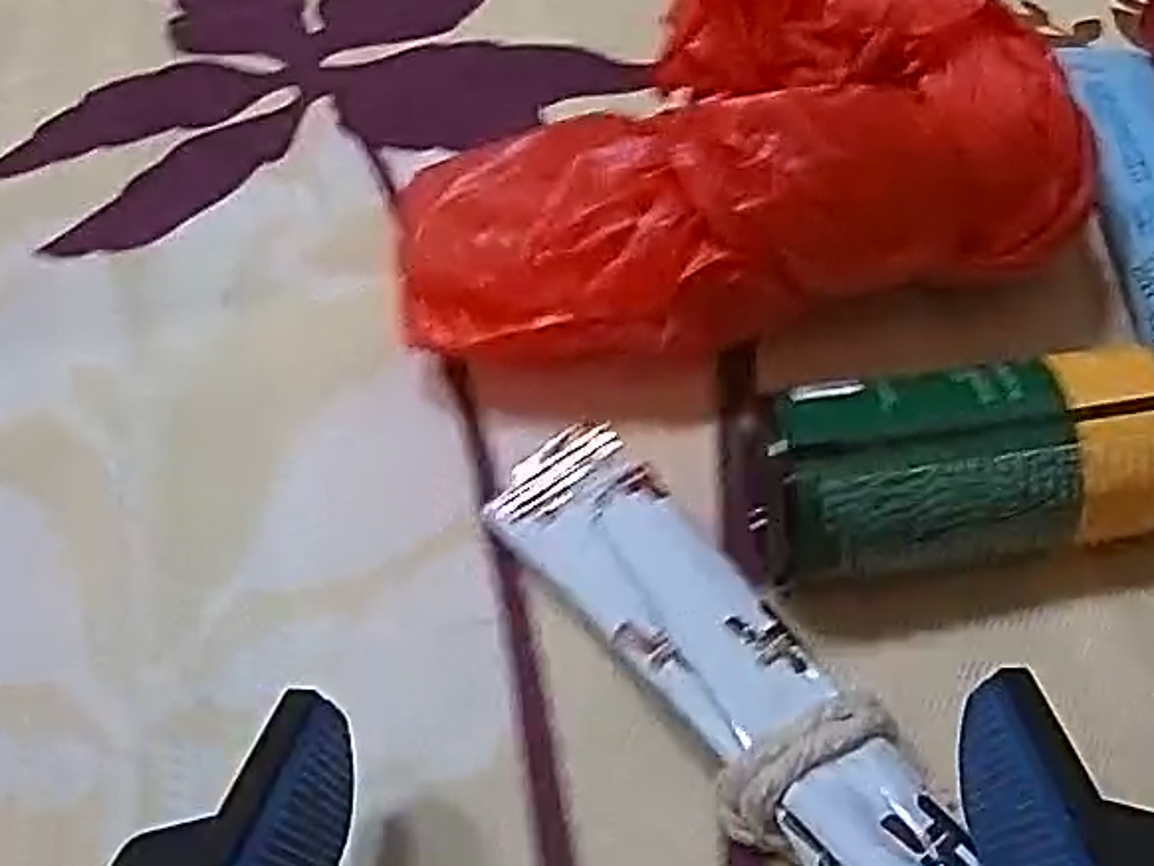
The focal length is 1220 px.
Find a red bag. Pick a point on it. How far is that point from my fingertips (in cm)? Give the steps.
Where the fingertips would meet: at (651, 723), depth ≈ 13.1 cm
Red bag: at (873, 135), depth ≈ 14.6 cm
Ahead = object depth − fingertip depth = 14.6 − 13.1 = 1.5 cm
Right of the fingertips ≈ 2.7 cm
Down from the fingertips ≈ -6.8 cm
Distance = √(ahead² + right² + down²) = √(1.5² + 2.7² + (-6.8)²) = 7.5 cm
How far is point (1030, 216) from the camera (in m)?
0.16
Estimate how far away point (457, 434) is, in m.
0.17
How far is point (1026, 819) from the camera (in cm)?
9.5
